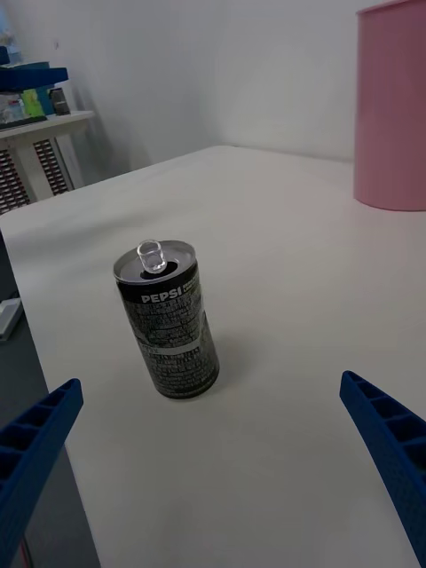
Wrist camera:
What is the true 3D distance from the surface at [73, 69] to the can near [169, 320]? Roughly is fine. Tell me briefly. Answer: Best guess: 202 cm.
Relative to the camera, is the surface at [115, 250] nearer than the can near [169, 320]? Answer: No
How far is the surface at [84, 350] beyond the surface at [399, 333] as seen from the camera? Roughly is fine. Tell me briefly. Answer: It's 5 cm farther away.
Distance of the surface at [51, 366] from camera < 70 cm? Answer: Yes
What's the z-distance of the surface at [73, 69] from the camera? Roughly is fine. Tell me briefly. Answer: Around 175 cm.
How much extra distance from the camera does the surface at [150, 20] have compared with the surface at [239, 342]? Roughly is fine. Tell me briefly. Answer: Close to 72 cm.
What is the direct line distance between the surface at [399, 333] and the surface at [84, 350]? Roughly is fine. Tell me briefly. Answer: That's roughly 27 cm.
